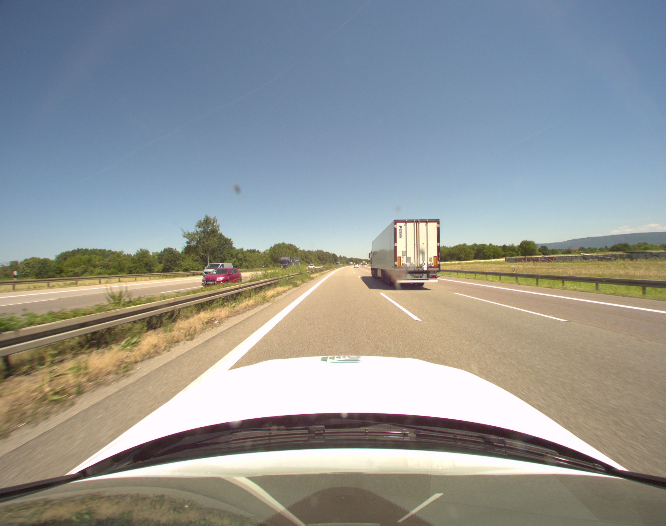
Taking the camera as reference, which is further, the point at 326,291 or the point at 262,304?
the point at 326,291

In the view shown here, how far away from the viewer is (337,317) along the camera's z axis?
283 inches

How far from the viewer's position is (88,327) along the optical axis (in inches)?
162

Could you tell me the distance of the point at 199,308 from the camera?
774 cm

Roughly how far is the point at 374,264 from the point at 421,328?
19724mm

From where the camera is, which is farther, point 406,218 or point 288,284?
point 288,284

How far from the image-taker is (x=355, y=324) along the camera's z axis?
6.20 meters

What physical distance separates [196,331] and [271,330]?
166 cm

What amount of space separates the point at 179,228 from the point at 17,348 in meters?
48.1

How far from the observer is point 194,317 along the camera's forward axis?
6.77 metres

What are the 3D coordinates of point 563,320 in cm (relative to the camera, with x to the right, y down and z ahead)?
(585, 151, 646)

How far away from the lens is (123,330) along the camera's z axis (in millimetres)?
5034

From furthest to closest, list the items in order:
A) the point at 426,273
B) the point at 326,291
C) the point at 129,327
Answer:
the point at 426,273 → the point at 326,291 → the point at 129,327

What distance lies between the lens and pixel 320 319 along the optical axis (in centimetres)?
694

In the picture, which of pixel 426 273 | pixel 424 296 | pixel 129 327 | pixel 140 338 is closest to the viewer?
pixel 140 338

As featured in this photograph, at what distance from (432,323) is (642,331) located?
4.28 meters

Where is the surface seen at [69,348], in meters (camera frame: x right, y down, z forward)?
(-4.50, 1.44, 4.19)

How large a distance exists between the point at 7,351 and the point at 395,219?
13.4 meters

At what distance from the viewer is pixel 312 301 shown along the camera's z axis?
10.1 m

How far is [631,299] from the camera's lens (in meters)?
10.1

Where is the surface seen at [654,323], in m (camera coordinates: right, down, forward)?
(7.70, 1.50, 6.05)

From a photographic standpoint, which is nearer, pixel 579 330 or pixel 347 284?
pixel 579 330

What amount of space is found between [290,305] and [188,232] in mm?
44435
